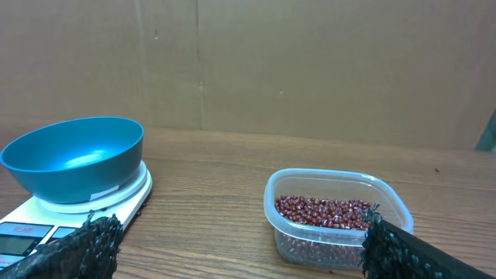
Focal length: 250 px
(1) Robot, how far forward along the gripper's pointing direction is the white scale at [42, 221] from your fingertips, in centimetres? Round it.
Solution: 17
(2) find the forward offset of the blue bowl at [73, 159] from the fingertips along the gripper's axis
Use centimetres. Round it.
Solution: 28
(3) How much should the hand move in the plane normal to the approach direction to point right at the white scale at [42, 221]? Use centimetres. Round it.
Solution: left: 26; down: 15
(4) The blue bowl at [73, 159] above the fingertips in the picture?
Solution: yes
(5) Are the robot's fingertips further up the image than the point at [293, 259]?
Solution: yes
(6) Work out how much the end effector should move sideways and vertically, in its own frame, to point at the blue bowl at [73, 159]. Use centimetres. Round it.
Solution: left: 28; down: 13
